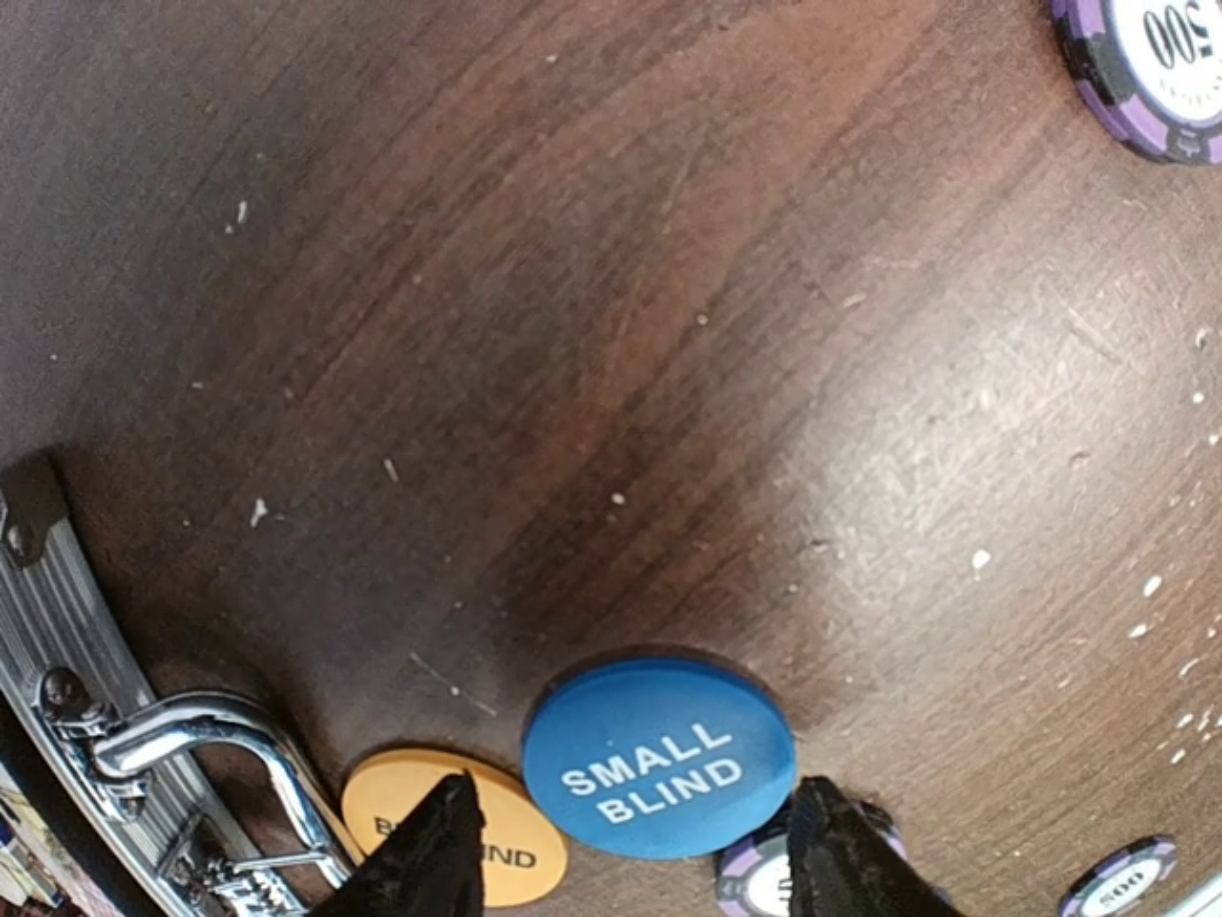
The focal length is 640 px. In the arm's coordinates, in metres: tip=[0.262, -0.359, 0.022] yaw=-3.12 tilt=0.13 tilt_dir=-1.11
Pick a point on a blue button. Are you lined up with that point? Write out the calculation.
Blue button: at (659, 759)
Spot straight below the gripper: (637, 767)
Offset right in the picture ≈ 0.004 m
Offset up in the picture ≈ 0.002 m
Picture right, in the arm's axes = (cos(yaw), sin(yaw)) = (cos(-3.12), sin(-3.12)) = (-1.000, -0.022)
Picture up, in the arm's axes = (-sin(yaw), cos(yaw)) = (0.022, -1.000)
Move = offset right × picture right + offset up × picture up = 0.004 × (-1.000, -0.022) + 0.002 × (0.022, -1.000) = (-0.004, -0.002) m
Goal = tip + move = (0.262, -0.359) + (-0.004, -0.002) = (0.258, -0.361) m
Length of the move = √((-0.004)² + (-0.002)²) = 0.004 m
Lined up (within 0.02 m)? 0.004 < 0.02, so yes
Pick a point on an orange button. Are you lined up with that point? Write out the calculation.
Orange button: at (524, 849)
Spot straight below the gripper: (637, 767)
Offset right in the picture ≈ -0.023 m
Offset up in the picture ≈ -0.028 m
Picture right, in the arm's axes = (cos(yaw), sin(yaw)) = (cos(-3.12), sin(-3.12)) = (-1.000, -0.022)
Picture up, in the arm's axes = (-sin(yaw), cos(yaw)) = (0.022, -1.000)
Move = offset right × picture right + offset up × picture up = -0.023 × (-1.000, -0.022) + (-0.028) × (0.022, -1.000) = (0.022, 0.029) m
Goal = tip + move = (0.262, -0.359) + (0.022, 0.029) = (0.284, -0.330) m
Length of the move = √(0.022² + 0.029²) = 0.036 m
Lined up (within 0.02 m)? 0.036 ≥ 0.02, so no
